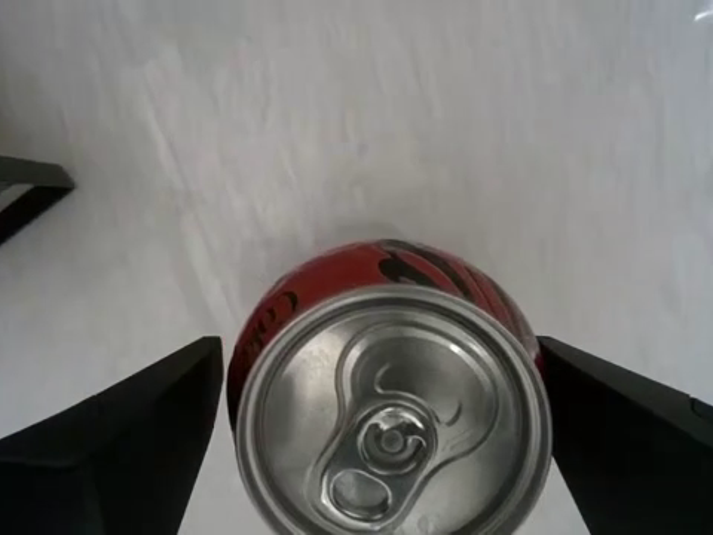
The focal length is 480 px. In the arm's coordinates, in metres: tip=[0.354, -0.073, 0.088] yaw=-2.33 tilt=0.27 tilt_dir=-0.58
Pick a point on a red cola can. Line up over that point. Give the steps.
Red cola can: pixel (388, 416)
Going straight down, the gripper lands at: (369, 356)
Offset right in the picture ~ 0.002 m
Offset up in the picture ~ -0.004 m
Picture right, in the arm's axes = (cos(yaw), sin(yaw)) = (cos(-2.33), sin(-2.33)) = (-0.688, -0.725)
Picture up, in the arm's axes = (-sin(yaw), cos(yaw)) = (0.725, -0.688)
Move = offset right * picture right + offset up * picture up = 0.002 * (-0.688, -0.725) + (-0.004) * (0.725, -0.688) = (-0.004, 0.001) m
Goal = tip + move = (0.354, -0.073) + (-0.004, 0.001) = (0.350, -0.072) m
Distance to move = sqrt((-0.004)**2 + 0.001**2) = 0.004 m
Lined up already (within 0.02 m)? 0.004 < 0.02, so yes
